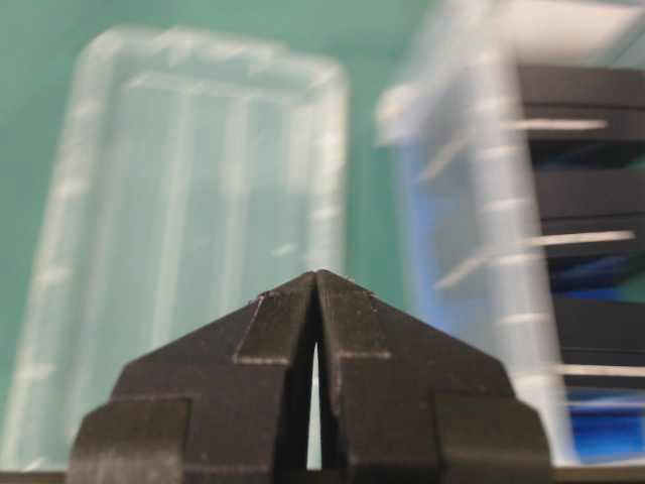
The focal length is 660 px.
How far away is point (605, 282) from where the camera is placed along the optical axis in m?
0.406

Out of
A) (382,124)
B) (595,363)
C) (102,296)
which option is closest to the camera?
(595,363)

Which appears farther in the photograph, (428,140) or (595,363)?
(428,140)

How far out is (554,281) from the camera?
397 mm

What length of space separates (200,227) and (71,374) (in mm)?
126

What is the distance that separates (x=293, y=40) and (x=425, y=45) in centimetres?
12.0

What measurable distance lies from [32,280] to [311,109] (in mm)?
234

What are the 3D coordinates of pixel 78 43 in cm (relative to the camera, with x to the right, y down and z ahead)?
(-18.0, -15.5, 49.1)

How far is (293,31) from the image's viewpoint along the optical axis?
52.8 centimetres

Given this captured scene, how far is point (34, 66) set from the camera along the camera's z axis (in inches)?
18.71

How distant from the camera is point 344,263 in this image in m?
0.467

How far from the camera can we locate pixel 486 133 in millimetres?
336

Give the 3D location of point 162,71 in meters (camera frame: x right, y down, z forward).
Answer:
(-0.118, -0.136, 0.495)

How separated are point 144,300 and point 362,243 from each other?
0.521 feet

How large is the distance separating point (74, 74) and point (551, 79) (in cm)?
33.3

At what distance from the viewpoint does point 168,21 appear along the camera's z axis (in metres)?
0.512

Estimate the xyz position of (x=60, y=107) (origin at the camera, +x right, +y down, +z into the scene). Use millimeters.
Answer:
(-185, -103, 470)

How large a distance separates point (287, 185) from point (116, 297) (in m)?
0.143

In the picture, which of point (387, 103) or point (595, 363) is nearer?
point (595, 363)

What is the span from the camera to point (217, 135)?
0.479 meters

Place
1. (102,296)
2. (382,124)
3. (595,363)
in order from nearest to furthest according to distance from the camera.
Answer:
(595,363) → (102,296) → (382,124)

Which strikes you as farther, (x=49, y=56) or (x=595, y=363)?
(x=49, y=56)

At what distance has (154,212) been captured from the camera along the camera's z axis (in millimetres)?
450
